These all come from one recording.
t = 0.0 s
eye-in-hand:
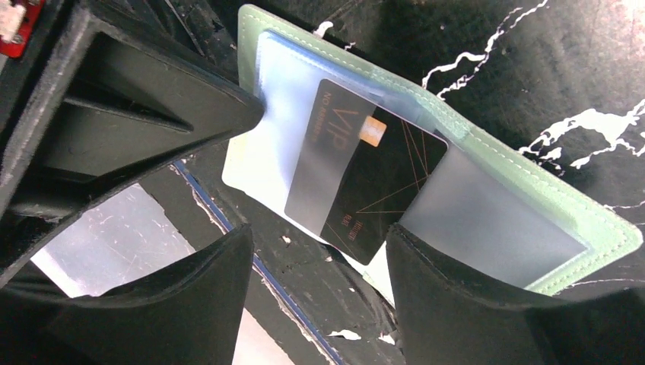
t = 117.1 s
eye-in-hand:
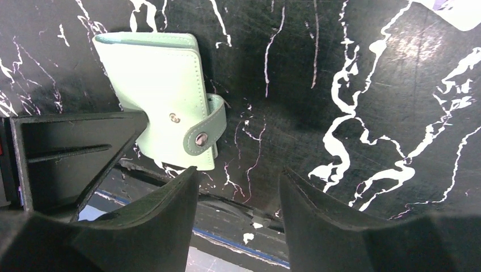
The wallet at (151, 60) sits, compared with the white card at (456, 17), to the left in the photo.
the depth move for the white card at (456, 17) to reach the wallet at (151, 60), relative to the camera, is farther
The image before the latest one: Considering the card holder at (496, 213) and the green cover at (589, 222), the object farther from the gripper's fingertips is the green cover.
